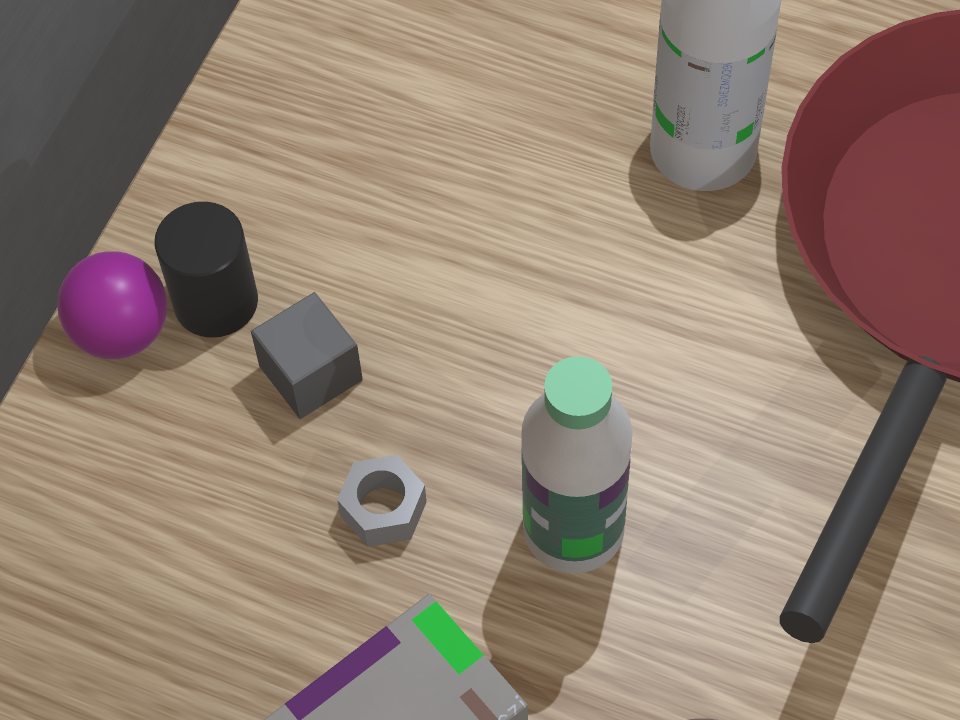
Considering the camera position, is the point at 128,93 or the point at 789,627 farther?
the point at 128,93

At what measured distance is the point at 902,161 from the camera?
3.731 feet

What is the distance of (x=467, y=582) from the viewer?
40.35 inches

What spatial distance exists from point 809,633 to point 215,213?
0.371m

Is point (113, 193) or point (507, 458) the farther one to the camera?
point (113, 193)

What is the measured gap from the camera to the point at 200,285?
1050mm

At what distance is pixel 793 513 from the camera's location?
1039 mm

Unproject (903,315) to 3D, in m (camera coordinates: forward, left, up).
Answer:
(1.089, -0.225, 0.024)

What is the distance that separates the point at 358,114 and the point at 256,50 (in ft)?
0.251

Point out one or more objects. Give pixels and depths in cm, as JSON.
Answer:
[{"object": "cube", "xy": [307, 355], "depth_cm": 104.6}, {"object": "cylinder", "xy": [207, 268], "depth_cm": 104.4}]

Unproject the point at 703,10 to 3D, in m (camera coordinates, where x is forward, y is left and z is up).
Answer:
(1.009, -0.110, 0.172)

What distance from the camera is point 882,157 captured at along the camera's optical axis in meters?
1.139

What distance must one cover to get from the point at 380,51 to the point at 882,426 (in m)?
0.379

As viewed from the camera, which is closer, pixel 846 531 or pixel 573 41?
pixel 846 531

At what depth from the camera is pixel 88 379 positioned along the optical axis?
1087 mm

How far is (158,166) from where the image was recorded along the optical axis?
1.153 meters

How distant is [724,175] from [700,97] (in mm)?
74

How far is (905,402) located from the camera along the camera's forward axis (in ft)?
3.320
